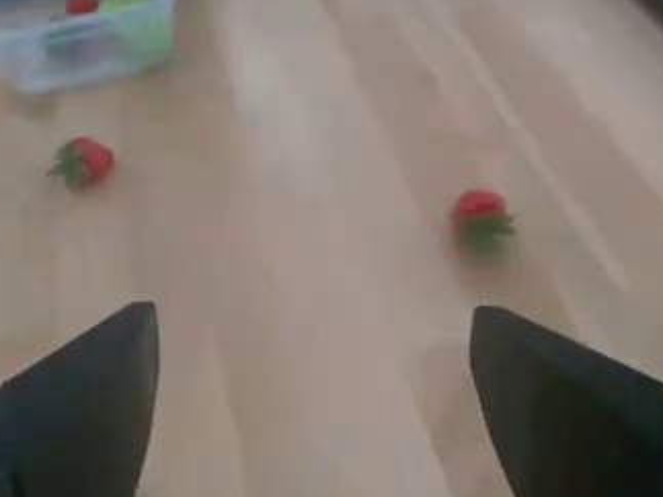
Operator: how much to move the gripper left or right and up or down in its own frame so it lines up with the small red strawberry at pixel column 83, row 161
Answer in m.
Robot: left 0.138 and down 0.066
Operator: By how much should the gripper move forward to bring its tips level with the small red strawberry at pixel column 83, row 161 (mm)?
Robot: 368
